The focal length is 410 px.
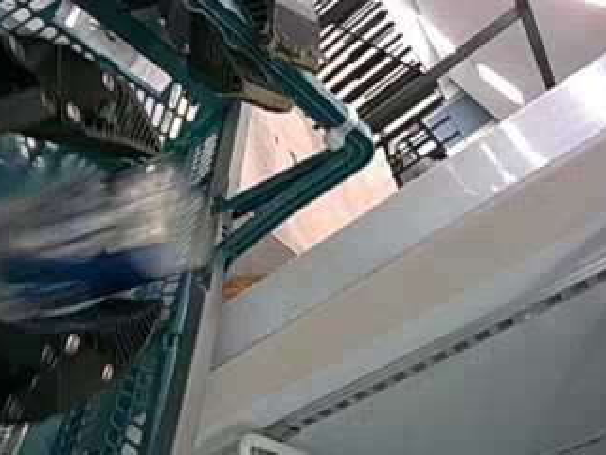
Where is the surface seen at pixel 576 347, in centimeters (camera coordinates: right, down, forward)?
(18.1, 8.0, 27.4)

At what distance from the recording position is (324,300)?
0.217 m

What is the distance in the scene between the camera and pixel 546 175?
0.186 m

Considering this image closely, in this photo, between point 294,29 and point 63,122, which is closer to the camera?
point 63,122

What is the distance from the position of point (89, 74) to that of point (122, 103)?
0.061ft

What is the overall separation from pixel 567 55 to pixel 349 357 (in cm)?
330.9

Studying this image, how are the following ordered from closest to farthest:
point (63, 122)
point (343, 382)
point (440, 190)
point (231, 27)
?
point (63, 122), point (231, 27), point (440, 190), point (343, 382)

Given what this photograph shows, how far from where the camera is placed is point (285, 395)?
9.98 inches

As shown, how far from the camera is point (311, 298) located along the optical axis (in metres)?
0.220

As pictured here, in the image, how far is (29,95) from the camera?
0.110 m

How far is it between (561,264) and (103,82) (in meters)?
0.224

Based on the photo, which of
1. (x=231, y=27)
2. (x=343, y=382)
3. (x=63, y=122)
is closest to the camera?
(x=63, y=122)

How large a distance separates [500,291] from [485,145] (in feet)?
0.251

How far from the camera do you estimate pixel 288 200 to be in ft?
0.757

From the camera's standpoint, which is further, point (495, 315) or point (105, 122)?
point (495, 315)

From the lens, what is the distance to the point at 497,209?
189 mm

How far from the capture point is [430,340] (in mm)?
242

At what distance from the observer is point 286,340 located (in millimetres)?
243

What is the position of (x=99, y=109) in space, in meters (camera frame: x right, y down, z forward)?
(-0.070, -0.041, 0.140)

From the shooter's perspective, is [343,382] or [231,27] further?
[343,382]

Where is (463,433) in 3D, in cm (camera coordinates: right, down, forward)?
(13.4, 17.2, 34.5)

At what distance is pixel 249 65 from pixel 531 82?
11.450 ft

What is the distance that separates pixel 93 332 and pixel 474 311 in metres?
0.189
